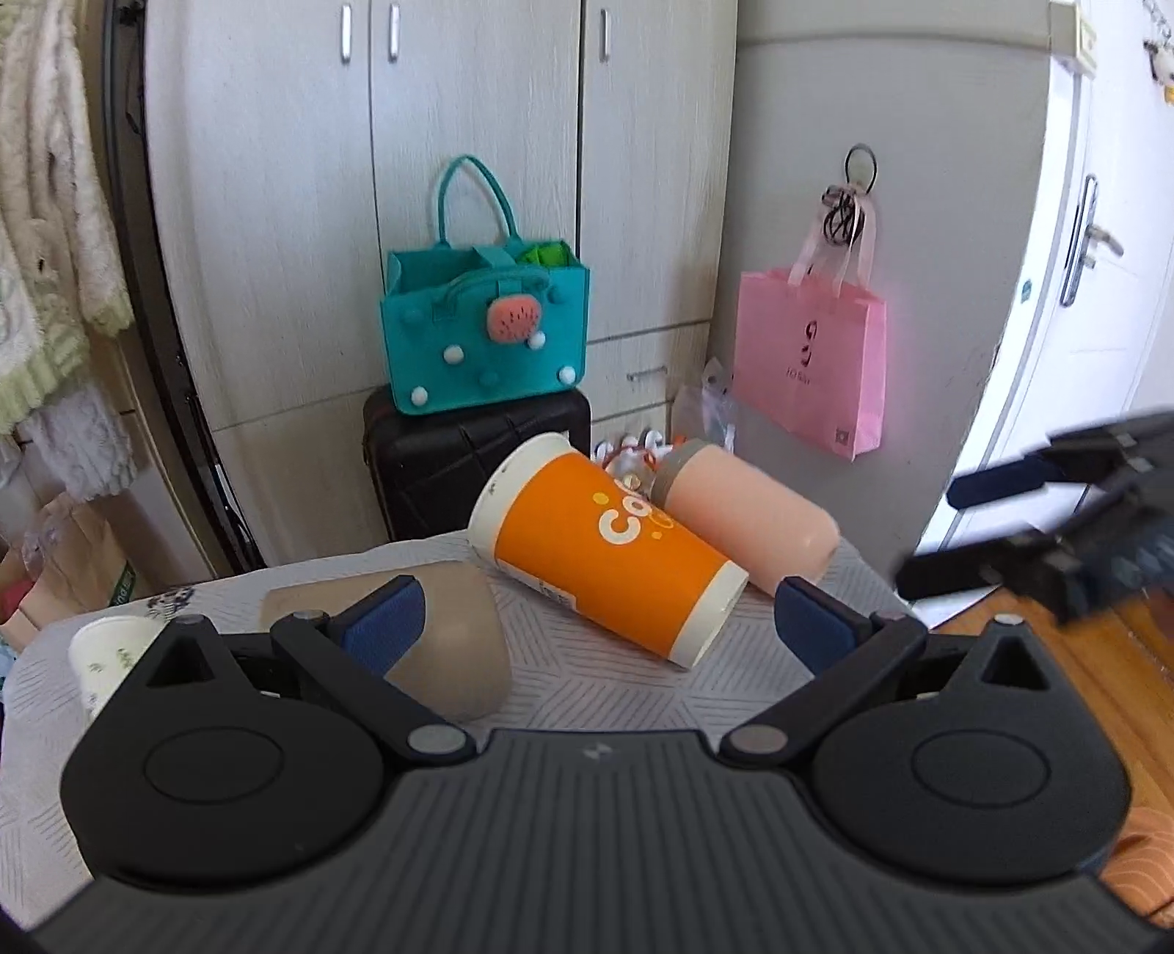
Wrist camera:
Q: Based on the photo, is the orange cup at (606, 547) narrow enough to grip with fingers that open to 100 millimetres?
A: yes
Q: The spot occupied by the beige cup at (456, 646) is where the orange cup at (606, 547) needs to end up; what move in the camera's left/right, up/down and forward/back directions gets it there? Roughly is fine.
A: left by 63 millimetres, down by 34 millimetres, back by 52 millimetres
